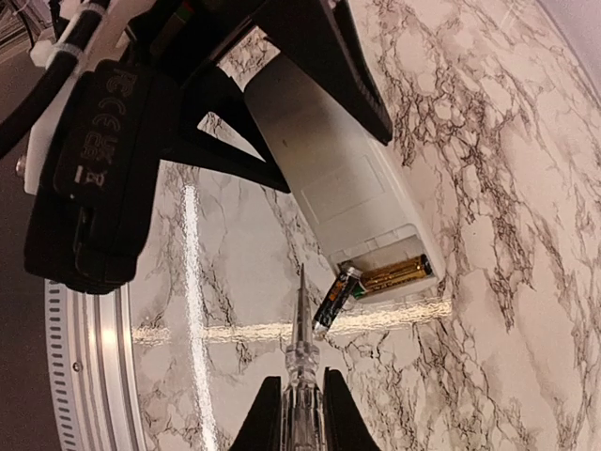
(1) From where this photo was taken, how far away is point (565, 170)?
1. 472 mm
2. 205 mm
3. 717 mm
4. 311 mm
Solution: 4
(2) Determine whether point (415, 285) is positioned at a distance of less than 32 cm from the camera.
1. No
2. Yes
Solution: 2
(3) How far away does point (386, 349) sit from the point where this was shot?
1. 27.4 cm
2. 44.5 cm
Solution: 1
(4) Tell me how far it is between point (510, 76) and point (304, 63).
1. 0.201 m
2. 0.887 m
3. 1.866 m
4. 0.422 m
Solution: 4
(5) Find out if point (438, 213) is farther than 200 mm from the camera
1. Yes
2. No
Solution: 1
